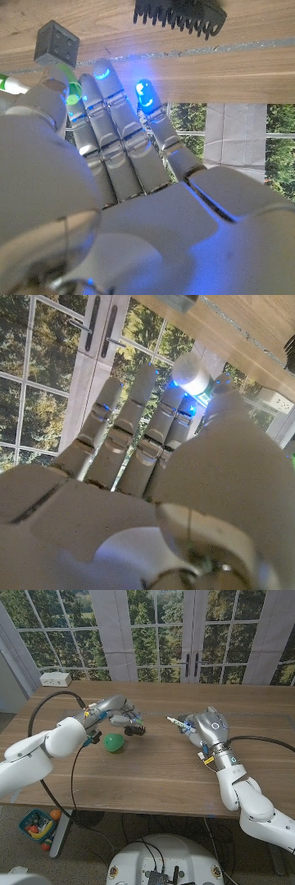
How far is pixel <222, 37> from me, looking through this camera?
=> Roughly 29.4 centimeters.
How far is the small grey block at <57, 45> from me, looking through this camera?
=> Roughly 29.4 centimeters.
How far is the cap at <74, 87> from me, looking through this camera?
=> Roughly 11.8 centimeters.
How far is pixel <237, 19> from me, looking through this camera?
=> Roughly 25.9 centimeters.
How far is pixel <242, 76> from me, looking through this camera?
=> Roughly 40.1 centimeters.
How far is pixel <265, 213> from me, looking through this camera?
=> Roughly 6.0 centimeters.
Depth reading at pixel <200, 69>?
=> Roughly 39.2 centimeters.
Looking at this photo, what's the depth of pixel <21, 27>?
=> Roughly 30.8 centimeters.
